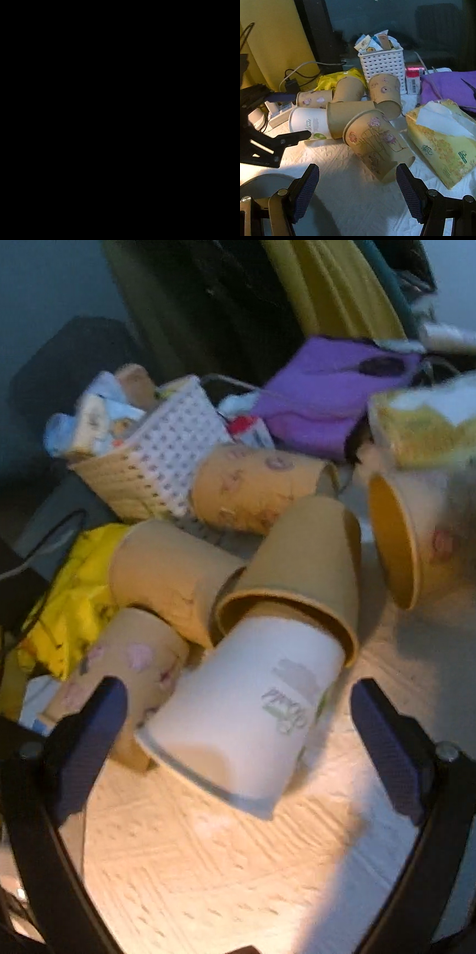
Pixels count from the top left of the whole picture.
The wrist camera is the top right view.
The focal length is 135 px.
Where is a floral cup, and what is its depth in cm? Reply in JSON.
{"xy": [377, 144], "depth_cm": 15.4}
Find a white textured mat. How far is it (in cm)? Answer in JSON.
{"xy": [359, 205], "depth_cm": 16.0}
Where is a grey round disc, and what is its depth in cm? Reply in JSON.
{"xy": [255, 190], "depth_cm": 18.8}
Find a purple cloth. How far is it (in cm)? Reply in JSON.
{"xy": [456, 89], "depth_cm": 22.4}
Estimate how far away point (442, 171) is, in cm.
13.6
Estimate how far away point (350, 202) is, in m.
0.17
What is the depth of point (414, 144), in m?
0.22
